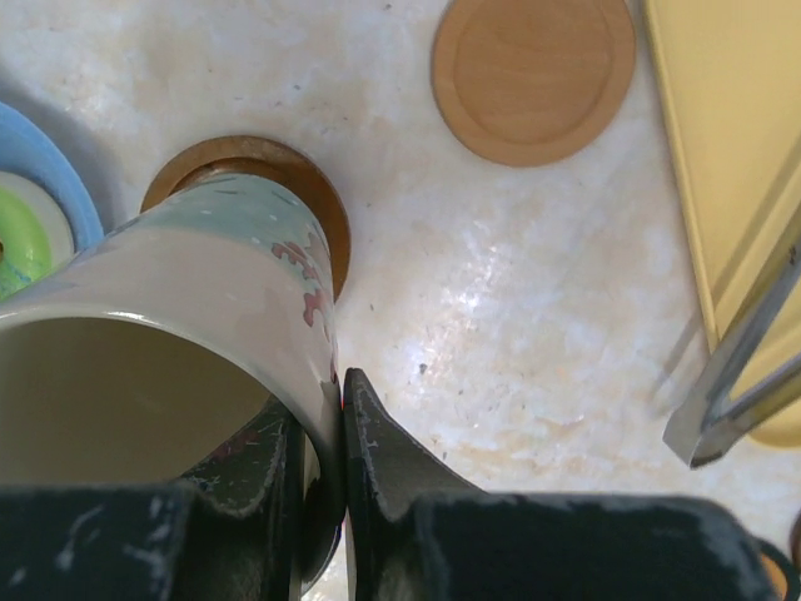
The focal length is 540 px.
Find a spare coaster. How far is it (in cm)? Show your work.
Position in the image: (535, 75)
Endpoints: (432, 83), (630, 83)
Apparent span = 630 - 432 = 198 px
True span ≈ 8.9 cm
Depth = focal length · true span / apparent span = 540 · 8.9 / 198 = 24.3 cm
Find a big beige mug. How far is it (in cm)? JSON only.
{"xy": [124, 313], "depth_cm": 9.2}
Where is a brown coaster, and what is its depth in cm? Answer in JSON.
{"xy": [312, 188], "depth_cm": 26.5}
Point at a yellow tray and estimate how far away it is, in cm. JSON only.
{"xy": [762, 150], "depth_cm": 25.1}
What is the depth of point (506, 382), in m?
0.30
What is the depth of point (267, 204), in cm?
19.0
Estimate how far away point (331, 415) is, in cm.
11.3
